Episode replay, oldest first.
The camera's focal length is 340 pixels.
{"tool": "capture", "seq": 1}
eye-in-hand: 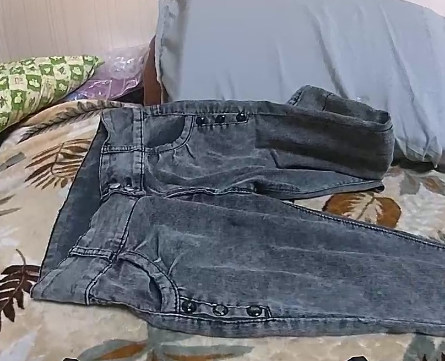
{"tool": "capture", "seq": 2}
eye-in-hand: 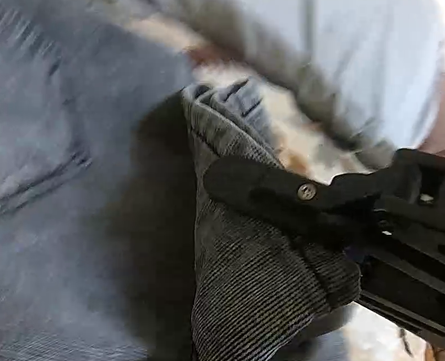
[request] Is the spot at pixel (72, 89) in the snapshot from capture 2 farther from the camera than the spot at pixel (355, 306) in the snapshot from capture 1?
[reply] no
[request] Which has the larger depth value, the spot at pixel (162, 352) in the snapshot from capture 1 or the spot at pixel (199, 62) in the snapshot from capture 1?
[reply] spot at pixel (199, 62) in the snapshot from capture 1
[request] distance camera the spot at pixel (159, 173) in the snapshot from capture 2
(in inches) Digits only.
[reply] 6.8
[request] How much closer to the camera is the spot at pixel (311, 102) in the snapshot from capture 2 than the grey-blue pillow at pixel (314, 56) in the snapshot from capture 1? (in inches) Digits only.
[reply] 6.4
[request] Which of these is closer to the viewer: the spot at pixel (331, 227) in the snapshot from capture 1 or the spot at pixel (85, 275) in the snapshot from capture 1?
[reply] spot at pixel (85, 275) in the snapshot from capture 1
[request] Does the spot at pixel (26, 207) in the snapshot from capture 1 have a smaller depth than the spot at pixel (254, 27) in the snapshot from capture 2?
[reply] no
